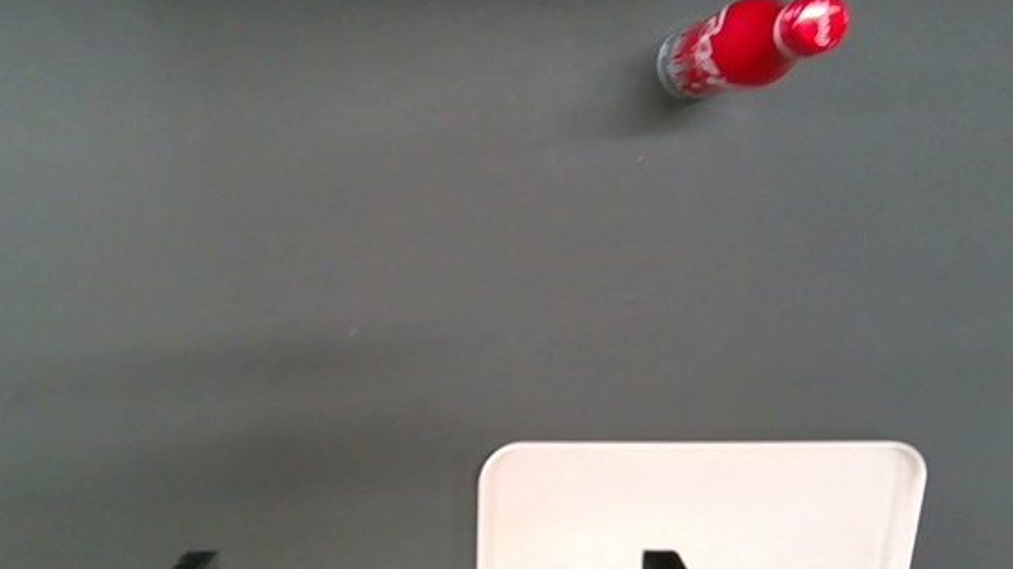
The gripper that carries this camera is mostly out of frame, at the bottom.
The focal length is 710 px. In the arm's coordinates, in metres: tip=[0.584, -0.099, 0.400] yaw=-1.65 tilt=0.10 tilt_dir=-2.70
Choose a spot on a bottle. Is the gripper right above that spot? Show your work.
Bottle: pixel (748, 43)
Going straight down, the gripper lands at: (431, 279)
Gap right in the picture ≈ 0.181 m
Gap up in the picture ≈ 0.148 m
Picture right, in the arm's axes = (cos(yaw), sin(yaw)) = (cos(-1.65), sin(-1.65)) = (-0.079, -0.997)
Picture up, in the arm's axes = (-sin(yaw), cos(yaw)) = (0.997, -0.079)
Move = gap right × picture right + gap up × picture up = 0.181 × (-0.079, -0.997) + 0.148 × (0.997, -0.079) = (0.133, -0.192) m
Target = tip + move = (0.584, -0.099) + (0.133, -0.192) = (0.717, -0.291) m
Length of the move = √(0.133² + (-0.192)²) = 0.234 m
Lined up (within 0.02 m)? 0.234 ≥ 0.02, so no
